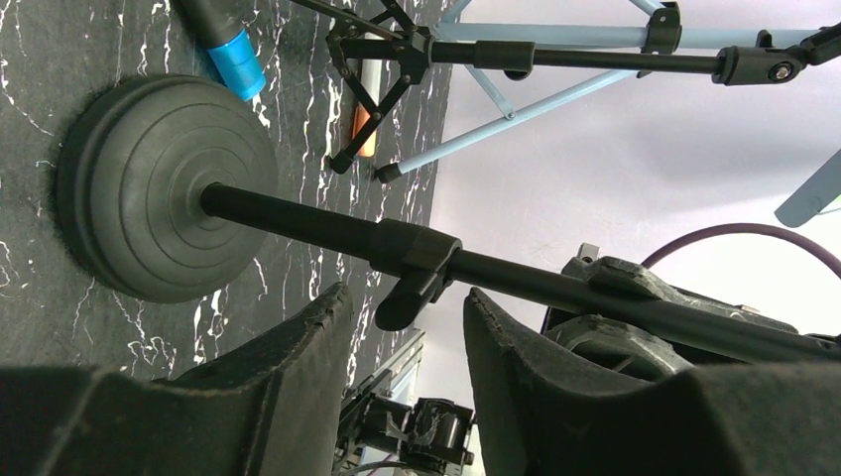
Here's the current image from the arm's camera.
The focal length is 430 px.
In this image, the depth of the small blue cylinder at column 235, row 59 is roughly 0.22m.
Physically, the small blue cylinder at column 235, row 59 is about 0.03m in length.
